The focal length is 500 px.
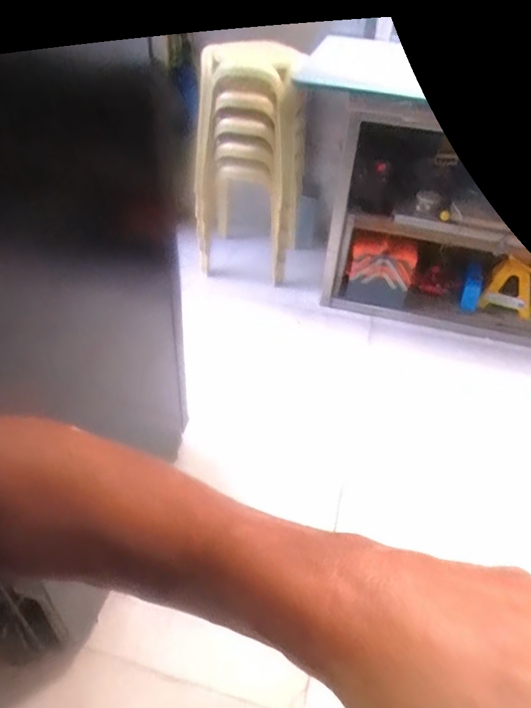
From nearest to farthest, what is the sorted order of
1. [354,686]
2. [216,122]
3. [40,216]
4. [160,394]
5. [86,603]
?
[354,686] → [40,216] → [86,603] → [160,394] → [216,122]

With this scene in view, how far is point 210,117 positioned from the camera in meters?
1.34

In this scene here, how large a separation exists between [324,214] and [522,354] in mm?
766

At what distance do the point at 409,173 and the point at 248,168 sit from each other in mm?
469

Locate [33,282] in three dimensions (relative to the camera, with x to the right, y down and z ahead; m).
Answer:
(-0.387, -0.118, 0.841)

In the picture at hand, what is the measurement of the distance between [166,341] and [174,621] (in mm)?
548

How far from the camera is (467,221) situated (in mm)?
1374

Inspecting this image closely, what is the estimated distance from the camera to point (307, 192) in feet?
5.37

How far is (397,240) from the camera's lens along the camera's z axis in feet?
4.75

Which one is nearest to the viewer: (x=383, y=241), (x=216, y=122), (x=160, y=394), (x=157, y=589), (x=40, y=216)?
(x=157, y=589)

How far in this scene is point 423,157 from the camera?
1.32 m

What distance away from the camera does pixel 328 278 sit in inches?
62.39

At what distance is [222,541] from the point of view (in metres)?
0.18

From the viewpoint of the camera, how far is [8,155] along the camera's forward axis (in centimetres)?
56.5

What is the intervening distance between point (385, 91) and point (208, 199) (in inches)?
24.39

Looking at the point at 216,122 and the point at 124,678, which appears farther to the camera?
the point at 216,122

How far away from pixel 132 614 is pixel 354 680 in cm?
97.9

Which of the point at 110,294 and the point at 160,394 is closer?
the point at 110,294

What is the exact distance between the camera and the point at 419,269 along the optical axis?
4.969ft

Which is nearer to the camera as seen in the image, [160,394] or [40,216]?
[40,216]

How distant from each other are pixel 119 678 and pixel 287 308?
1.08 metres

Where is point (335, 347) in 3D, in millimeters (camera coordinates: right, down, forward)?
(217, -19, 1553)

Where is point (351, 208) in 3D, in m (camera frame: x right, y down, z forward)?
(0.244, -0.413, 1.429)
